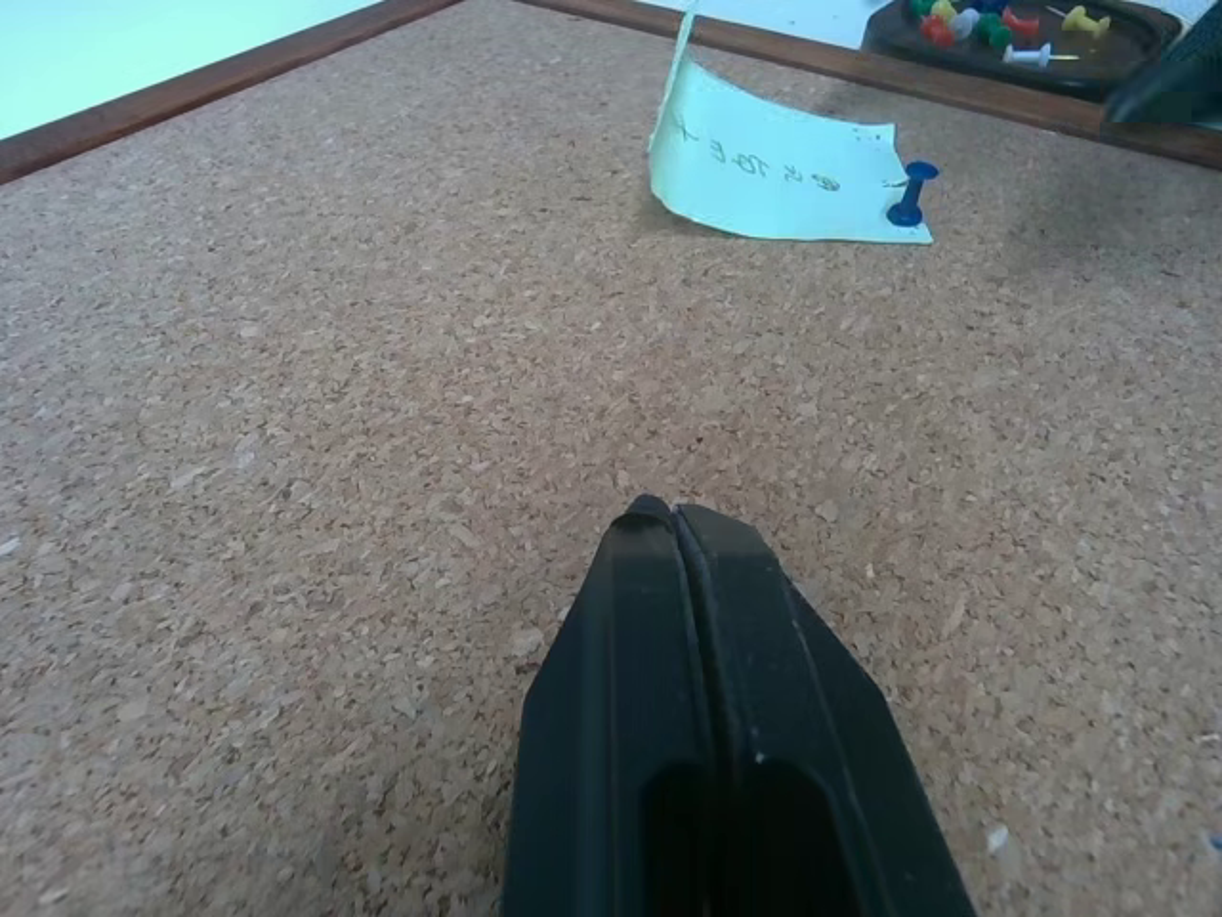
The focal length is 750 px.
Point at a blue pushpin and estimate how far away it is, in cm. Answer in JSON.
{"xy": [911, 191], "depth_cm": 16.5}
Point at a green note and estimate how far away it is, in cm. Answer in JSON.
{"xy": [774, 161], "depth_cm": 18.2}
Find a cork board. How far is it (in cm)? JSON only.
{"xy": [289, 480], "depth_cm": 11.7}
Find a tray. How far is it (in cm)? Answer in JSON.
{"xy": [1012, 29], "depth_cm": 24.6}
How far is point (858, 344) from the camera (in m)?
0.140
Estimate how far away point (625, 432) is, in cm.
12.4
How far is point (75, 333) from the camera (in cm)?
14.1
